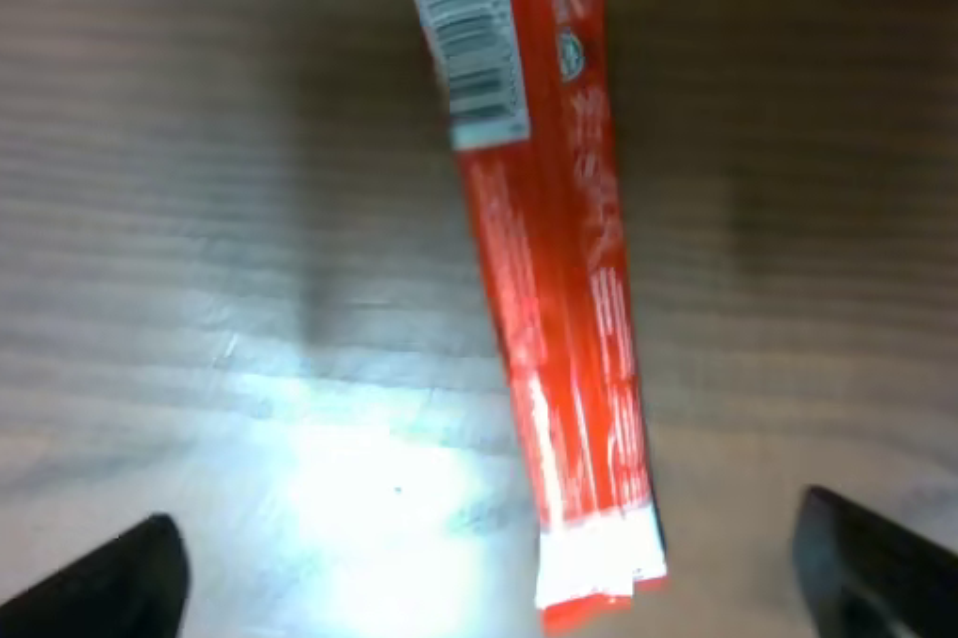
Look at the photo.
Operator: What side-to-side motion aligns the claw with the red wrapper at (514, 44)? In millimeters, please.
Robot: Right: 7 millimeters
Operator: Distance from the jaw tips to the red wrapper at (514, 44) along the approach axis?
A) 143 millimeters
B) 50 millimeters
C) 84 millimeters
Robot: B
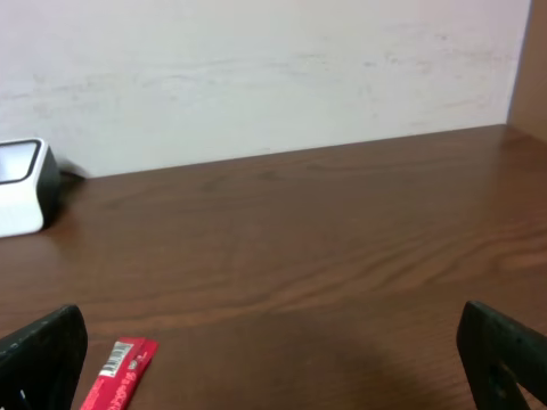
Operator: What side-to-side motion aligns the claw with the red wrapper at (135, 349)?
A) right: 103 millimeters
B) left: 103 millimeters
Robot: B
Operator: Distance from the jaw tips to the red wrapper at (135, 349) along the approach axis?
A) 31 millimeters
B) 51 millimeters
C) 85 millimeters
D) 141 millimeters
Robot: D
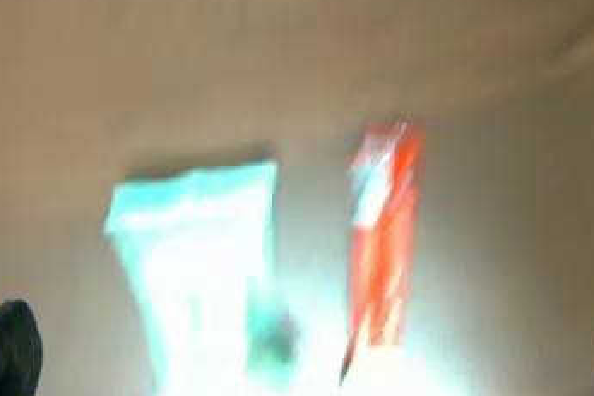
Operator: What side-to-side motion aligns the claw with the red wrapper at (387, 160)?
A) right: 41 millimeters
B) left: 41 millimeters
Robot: A
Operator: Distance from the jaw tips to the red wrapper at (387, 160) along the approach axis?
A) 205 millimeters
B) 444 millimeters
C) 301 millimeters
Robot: A
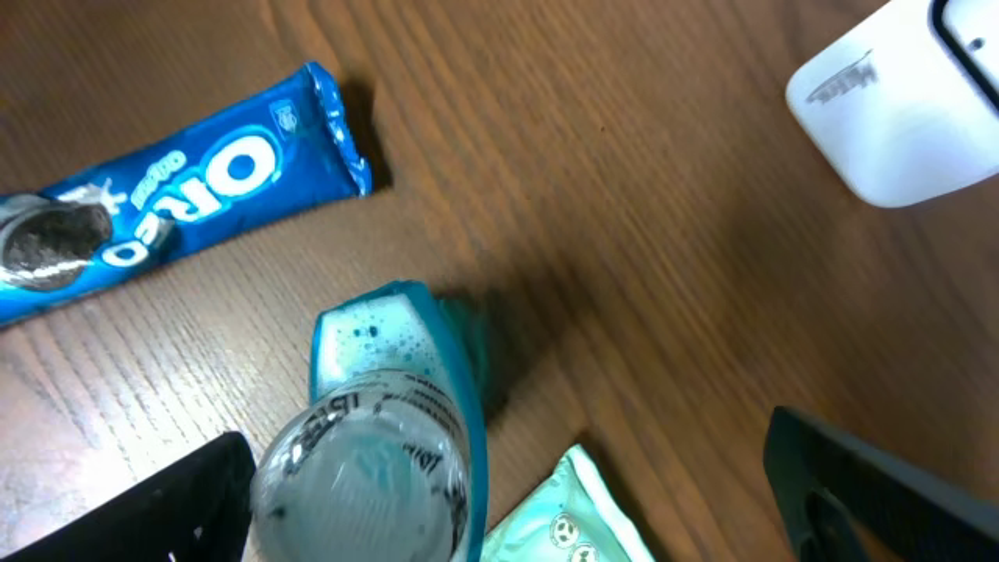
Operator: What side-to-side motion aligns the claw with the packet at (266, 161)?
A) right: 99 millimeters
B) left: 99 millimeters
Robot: B
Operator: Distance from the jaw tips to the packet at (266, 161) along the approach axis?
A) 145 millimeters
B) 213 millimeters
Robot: A
